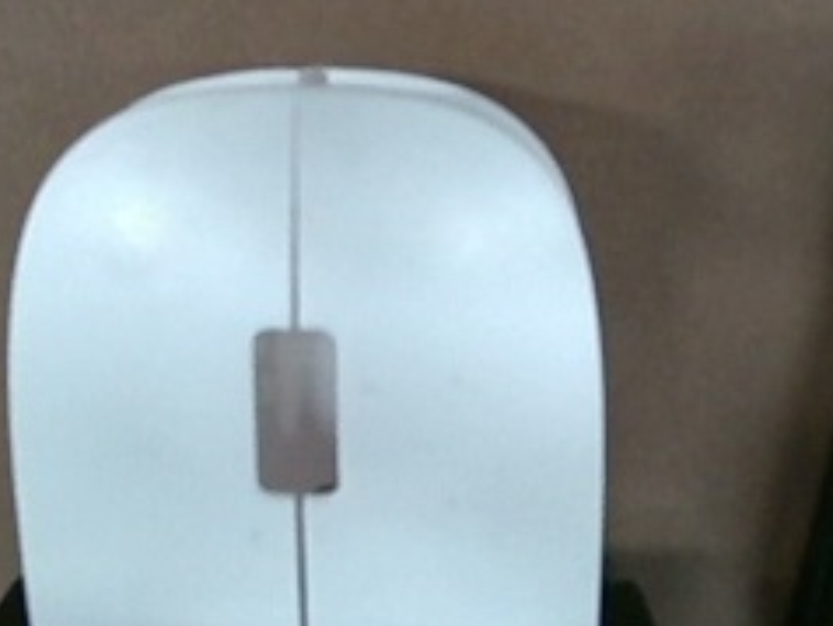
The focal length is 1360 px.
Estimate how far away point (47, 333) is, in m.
0.129
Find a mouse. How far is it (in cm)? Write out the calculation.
Pixel: (309, 456)
Edges: (19, 536), (600, 536)
Apparent size = 600 - 19 = 581 px
Real size ~ 5.7 cm
Distance from the camera = focal length * real size / apparent size = 1360 * 5.7 / 581 = 13.3 cm
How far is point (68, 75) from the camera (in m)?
0.142
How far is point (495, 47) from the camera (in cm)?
14.0
